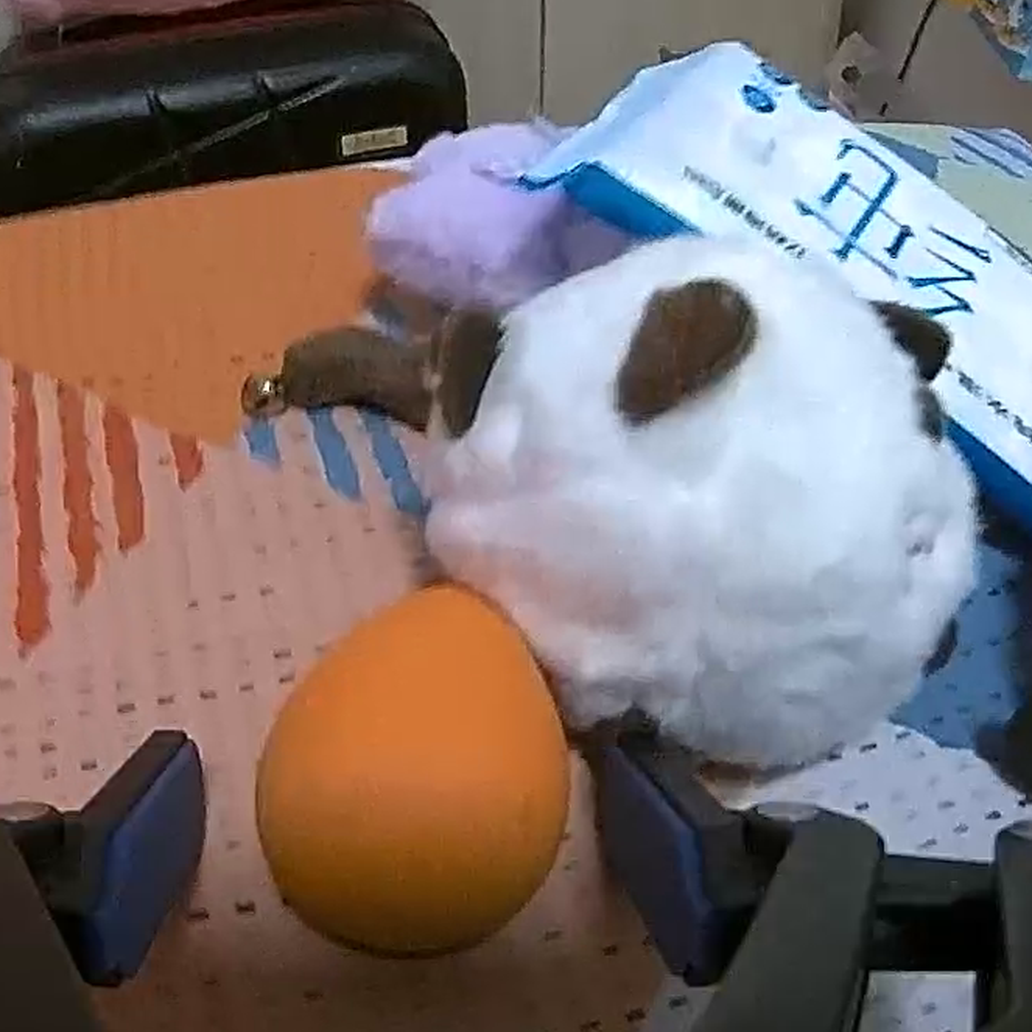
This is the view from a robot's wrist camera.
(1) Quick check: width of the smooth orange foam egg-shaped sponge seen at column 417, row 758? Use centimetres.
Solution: 4.0 centimetres
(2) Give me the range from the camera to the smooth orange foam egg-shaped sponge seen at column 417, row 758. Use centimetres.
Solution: 13.3 centimetres
